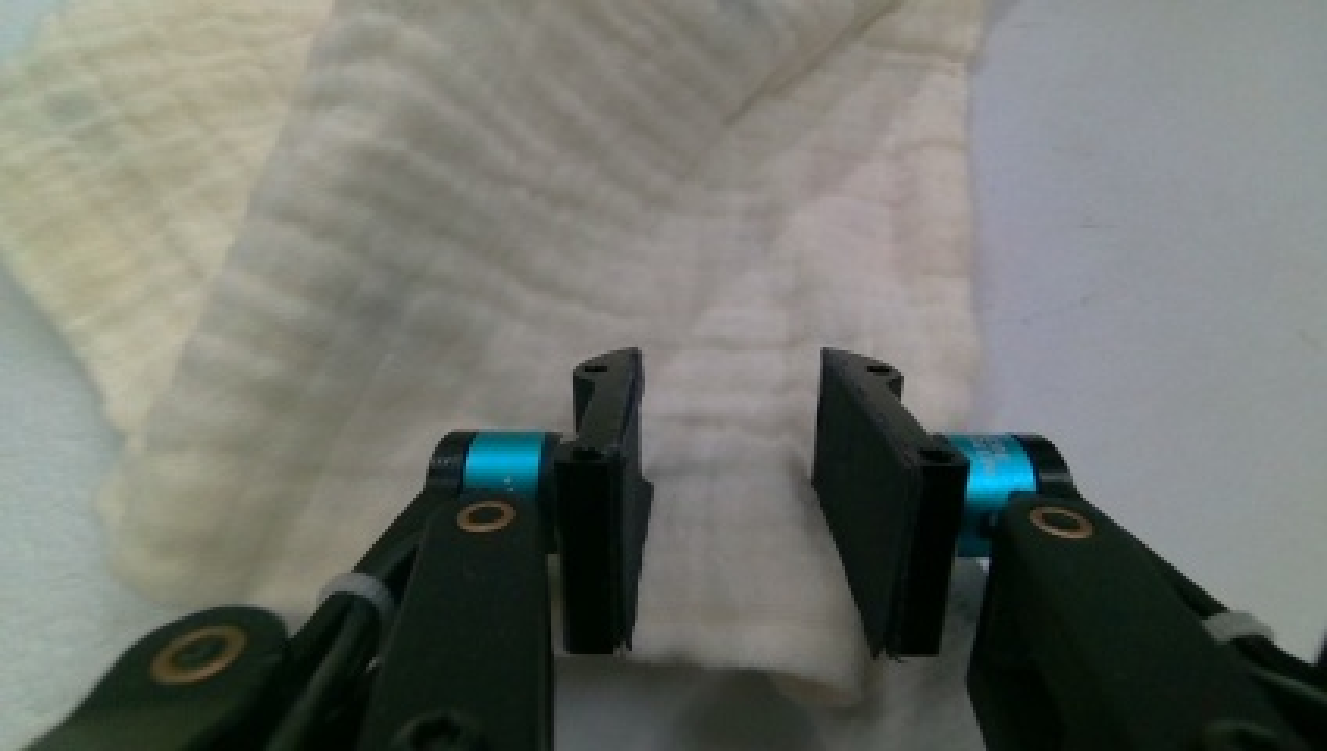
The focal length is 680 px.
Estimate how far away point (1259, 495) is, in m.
0.114
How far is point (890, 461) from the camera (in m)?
0.073
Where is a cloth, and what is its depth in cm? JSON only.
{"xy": [564, 179], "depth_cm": 11.4}
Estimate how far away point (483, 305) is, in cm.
10.4
